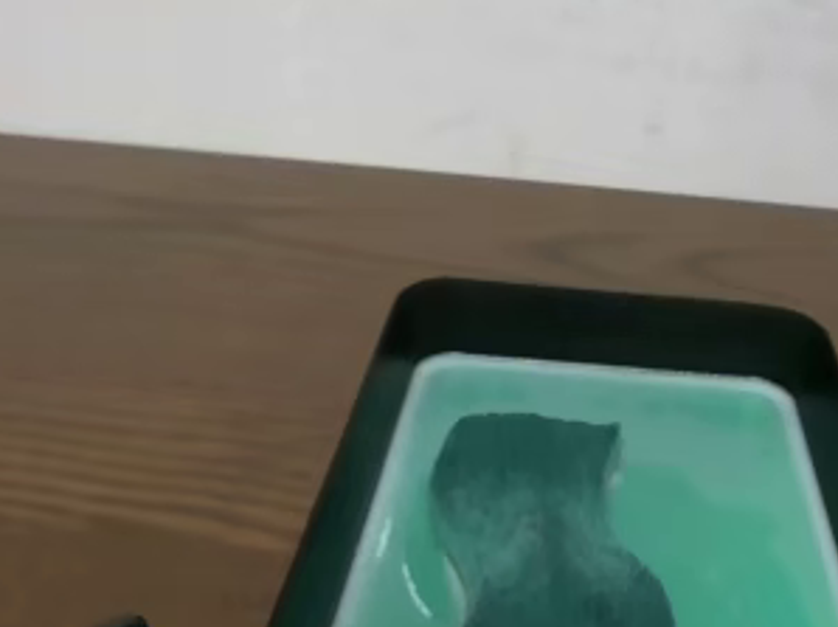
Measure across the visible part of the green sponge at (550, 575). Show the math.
Physical size ≈ 6.4 cm
Opposite edges: (459, 581), (645, 569)
Size in the image = sqrt((645 - 459)^2 + (581 - 569)^2) = 186 px
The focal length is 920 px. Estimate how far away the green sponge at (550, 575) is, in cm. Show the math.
Distance from the camera = focal length * physical size / size in the image = 920 * 6.4 / 186 = 31.7 cm
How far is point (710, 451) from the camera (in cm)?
37.8
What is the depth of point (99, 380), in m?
0.395
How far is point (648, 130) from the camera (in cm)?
58.2
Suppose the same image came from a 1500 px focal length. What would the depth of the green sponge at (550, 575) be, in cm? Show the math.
Distance from the camera = focal length * physical size / size in the image = 1500 * 6.4 / 186 = 51.6 cm
